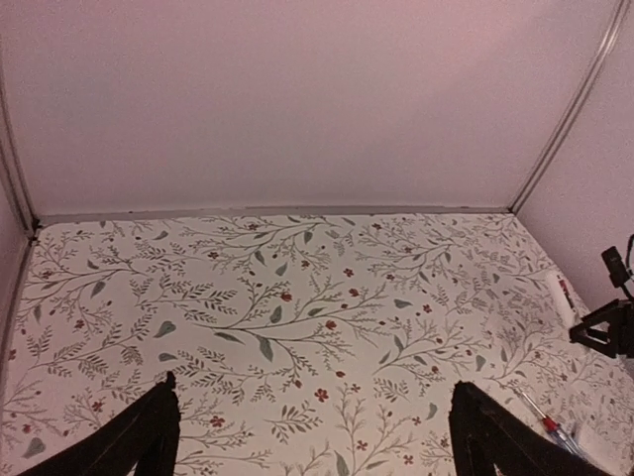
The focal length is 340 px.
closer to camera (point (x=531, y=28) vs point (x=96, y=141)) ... point (x=96, y=141)
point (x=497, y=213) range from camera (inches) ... 33
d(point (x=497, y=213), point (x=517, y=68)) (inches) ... 16
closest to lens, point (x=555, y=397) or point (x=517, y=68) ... point (x=555, y=397)
